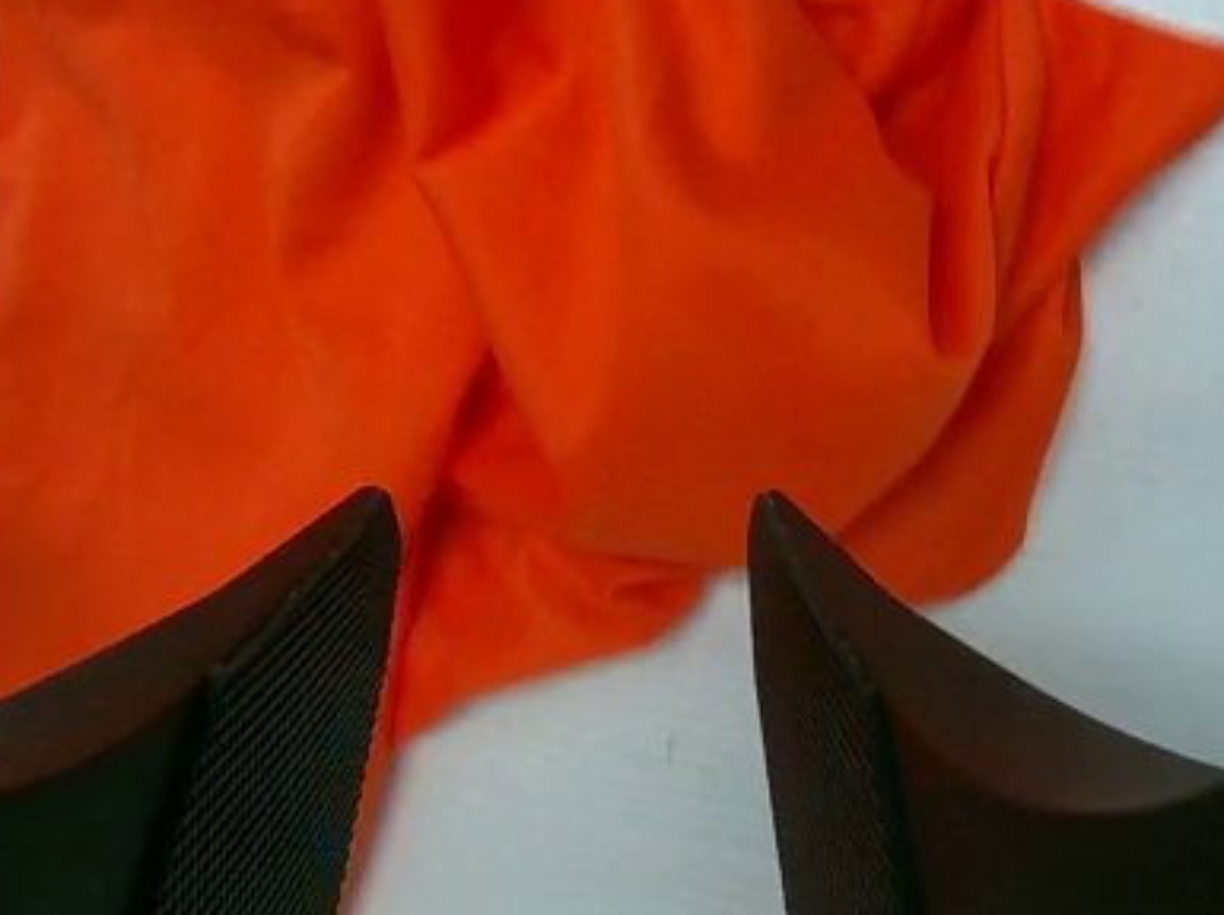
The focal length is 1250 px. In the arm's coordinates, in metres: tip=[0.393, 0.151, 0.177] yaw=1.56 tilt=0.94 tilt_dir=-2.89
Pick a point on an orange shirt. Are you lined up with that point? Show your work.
Orange shirt: pixel (526, 125)
Spot straight below the gripper: (769, 471)
Gap right in the image ≈ -0.057 m
Gap up in the image ≈ 0.075 m
Image right, in the arm's axes = (cos(yaw), sin(yaw)) = (cos(1.56), sin(1.56)) = (0.011, 1.000)
Image up, in the arm's axes = (-sin(yaw), cos(yaw)) = (-1.000, 0.011)
Move = gap right * image right + gap up * image up = -0.057 * (0.011, 1.000) + 0.075 * (-1.000, 0.011) = (-0.076, -0.056) m
Target = tip + move = (0.393, 0.151) + (-0.076, -0.056) = (0.317, 0.095) m
Length of the move = sqrt((-0.076)^2 + (-0.056)^2) = 0.094 m
Lined up (within 0.02 m)? 0.094 >= 0.02, so no
